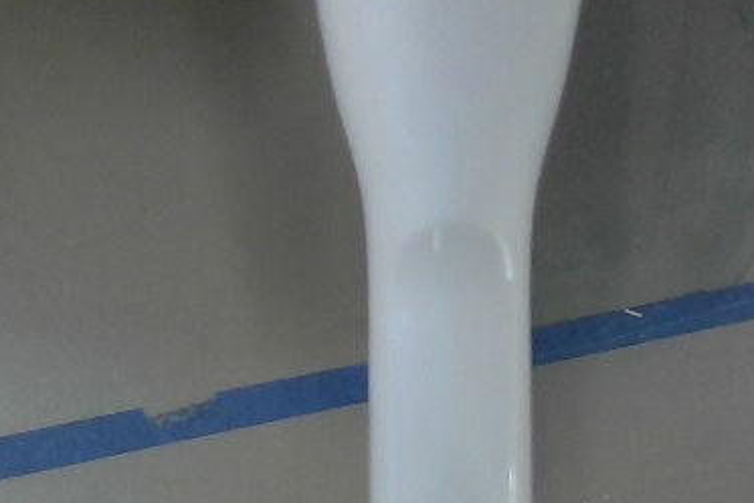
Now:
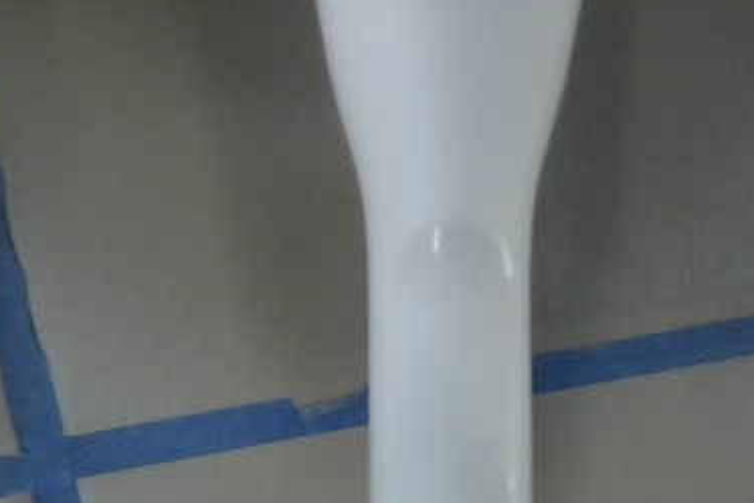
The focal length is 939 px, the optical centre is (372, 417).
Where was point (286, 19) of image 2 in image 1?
[107, 39]
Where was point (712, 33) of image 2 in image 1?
hidden
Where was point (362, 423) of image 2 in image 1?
[217, 431]
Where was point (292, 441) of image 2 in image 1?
[146, 451]
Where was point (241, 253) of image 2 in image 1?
[80, 270]
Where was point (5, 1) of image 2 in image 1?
out of view
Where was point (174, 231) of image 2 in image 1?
[10, 250]
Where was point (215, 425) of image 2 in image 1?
[67, 438]
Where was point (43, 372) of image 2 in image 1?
out of view
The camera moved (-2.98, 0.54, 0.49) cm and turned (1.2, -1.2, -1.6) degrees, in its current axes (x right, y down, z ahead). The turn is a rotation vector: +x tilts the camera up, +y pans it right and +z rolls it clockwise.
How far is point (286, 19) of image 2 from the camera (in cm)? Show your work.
Same point in image 1: (107, 39)
Lens distortion: small
Corrected for the turn = (107, 39) rotated by (-1.2, 1.2, 1.6) degrees = (140, 57)
Disparity in x = 140 − 286 = -146 px
Pixels from centre = 140 − 372 = -232 px
Depth = (focal length × move right − pixels from centre × move ahead) / disparity = (939 × (-2.98) − (-232) × 0.49) / (-146) = (-2798.22 − (-113.68)) / (-146) = -2684.54 / (-146) = 18.4 cm
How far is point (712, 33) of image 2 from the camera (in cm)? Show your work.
Same point in image 1: hidden, so can't triangulate
Estimated depth ≈ 20.3 cm
